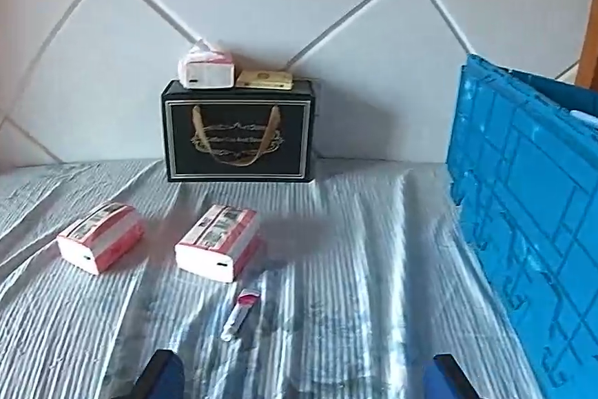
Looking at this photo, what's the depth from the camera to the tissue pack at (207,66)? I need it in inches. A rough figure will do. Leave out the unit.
27

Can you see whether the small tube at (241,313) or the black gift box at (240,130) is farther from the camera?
black gift box

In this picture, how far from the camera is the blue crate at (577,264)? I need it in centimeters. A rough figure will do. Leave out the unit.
34

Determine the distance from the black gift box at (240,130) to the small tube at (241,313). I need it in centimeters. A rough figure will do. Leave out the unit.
37

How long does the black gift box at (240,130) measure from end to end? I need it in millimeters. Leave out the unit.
277

